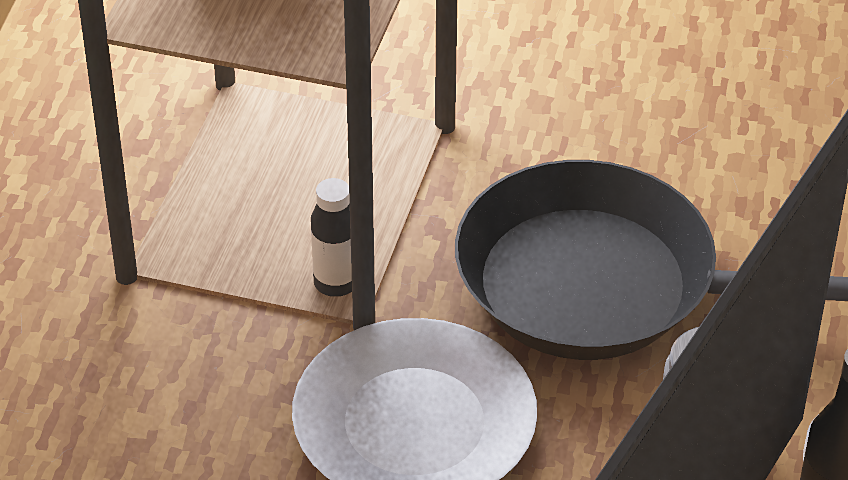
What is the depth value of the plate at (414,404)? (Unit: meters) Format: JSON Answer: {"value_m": 1.99}
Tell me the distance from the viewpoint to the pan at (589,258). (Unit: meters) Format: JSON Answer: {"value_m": 2.12}
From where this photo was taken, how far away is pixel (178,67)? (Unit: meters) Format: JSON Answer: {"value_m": 2.31}
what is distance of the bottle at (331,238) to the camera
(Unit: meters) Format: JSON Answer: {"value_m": 2.03}
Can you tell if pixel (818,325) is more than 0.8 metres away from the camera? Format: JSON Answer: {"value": true}
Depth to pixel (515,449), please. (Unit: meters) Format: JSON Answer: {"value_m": 1.94}
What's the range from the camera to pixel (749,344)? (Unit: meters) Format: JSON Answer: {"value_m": 1.57}
